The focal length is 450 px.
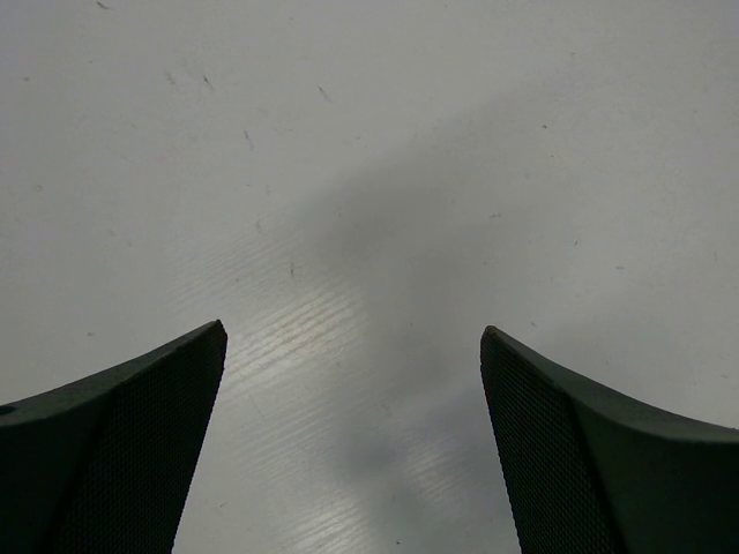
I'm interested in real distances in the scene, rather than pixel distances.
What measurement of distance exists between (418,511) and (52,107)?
38.2 centimetres

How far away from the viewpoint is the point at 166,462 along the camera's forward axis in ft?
0.355

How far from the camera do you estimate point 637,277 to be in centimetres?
29.9

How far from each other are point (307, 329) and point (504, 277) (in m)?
0.135

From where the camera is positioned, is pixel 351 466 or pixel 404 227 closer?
pixel 351 466

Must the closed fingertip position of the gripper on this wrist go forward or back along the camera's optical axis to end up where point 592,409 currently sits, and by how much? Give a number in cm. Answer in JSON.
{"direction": "back", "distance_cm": 6.9}

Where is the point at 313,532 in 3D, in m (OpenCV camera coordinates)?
(-0.033, 0.155, 0.275)

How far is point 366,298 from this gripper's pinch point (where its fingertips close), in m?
0.151

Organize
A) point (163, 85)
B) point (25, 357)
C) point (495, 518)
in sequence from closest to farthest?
point (495, 518)
point (25, 357)
point (163, 85)

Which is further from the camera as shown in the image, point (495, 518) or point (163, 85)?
point (163, 85)

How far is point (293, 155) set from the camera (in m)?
0.320

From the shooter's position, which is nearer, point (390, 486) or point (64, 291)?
point (390, 486)

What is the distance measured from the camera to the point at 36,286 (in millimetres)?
306

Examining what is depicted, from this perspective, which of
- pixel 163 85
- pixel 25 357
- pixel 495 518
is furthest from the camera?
pixel 163 85

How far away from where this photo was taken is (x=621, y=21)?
1.099 ft

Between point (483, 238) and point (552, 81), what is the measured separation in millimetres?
131

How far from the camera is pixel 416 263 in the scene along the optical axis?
11.97 inches

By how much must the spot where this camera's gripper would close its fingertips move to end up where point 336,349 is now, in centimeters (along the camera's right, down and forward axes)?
(-1.4, 2.7, 14.5)

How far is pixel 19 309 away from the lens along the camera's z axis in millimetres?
303

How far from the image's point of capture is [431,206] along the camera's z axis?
31.1cm

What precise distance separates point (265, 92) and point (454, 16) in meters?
0.154

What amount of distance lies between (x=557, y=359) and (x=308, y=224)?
187mm

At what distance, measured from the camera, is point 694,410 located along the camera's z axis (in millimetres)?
284

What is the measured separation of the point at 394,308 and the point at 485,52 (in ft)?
0.666

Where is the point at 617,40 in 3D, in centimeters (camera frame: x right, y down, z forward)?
(18.5, -17.8, 33.2)

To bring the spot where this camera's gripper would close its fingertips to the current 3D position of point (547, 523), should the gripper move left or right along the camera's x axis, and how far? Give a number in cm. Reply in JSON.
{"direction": "right", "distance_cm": 4.3}

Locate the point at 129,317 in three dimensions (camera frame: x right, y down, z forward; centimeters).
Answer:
(-15.9, 2.5, 30.1)
